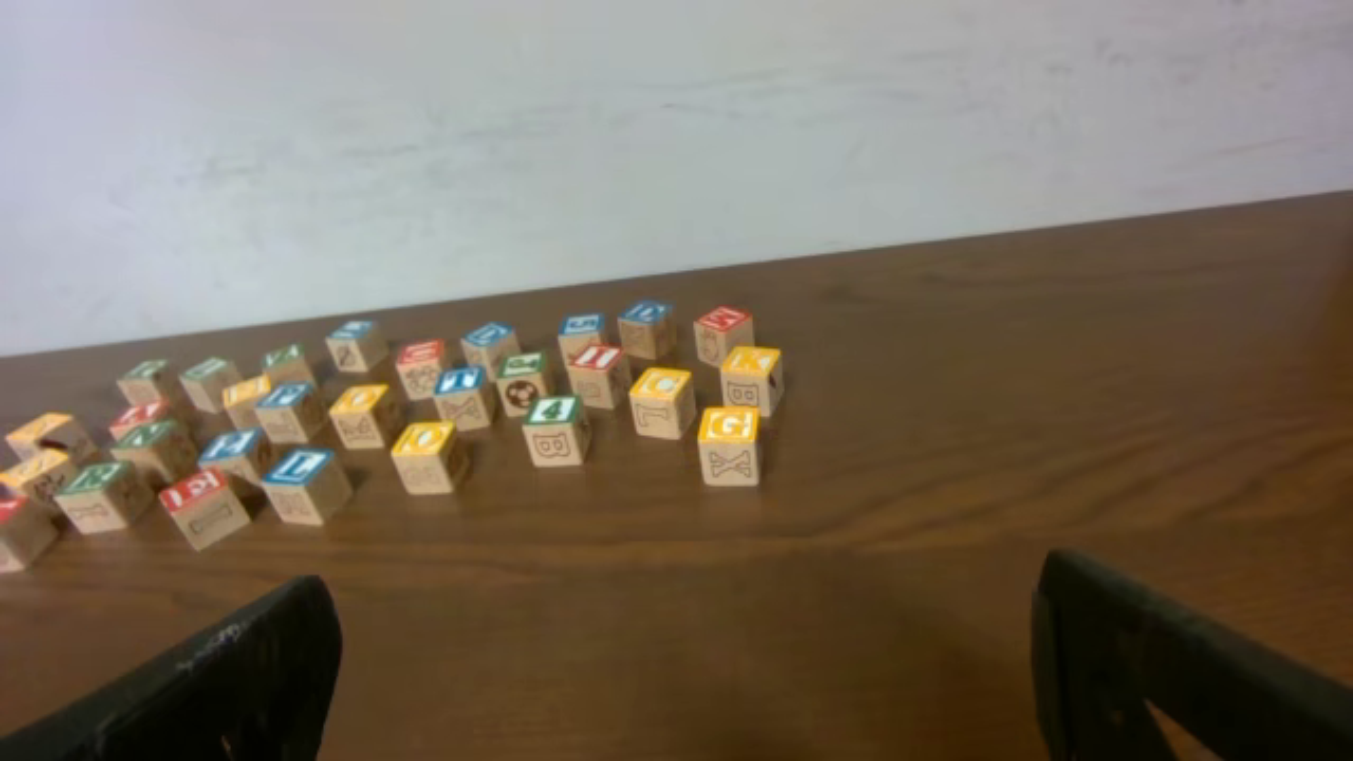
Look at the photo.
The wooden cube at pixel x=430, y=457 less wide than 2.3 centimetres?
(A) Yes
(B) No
(B) No
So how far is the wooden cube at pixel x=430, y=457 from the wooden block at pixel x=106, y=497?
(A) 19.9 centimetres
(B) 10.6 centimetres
(A) 19.9 centimetres
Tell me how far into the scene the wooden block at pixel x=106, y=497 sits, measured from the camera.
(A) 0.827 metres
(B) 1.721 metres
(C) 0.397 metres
(C) 0.397 metres
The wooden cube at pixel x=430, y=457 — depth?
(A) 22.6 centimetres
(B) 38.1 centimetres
(B) 38.1 centimetres
